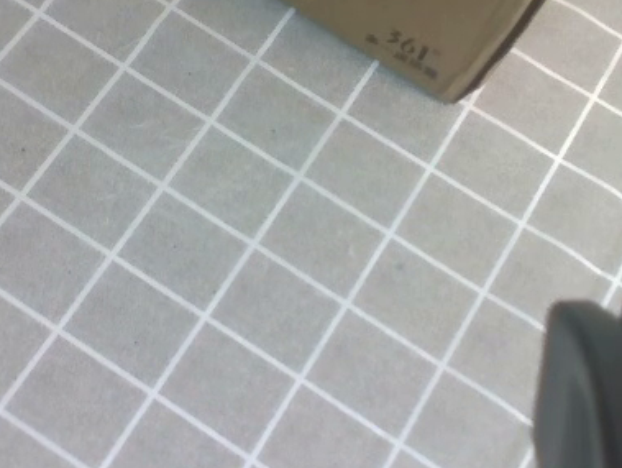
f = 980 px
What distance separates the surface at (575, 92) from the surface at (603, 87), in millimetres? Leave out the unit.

15

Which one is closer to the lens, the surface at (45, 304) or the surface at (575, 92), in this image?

surface at (45, 304)

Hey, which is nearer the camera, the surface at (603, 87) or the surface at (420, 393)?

surface at (420, 393)

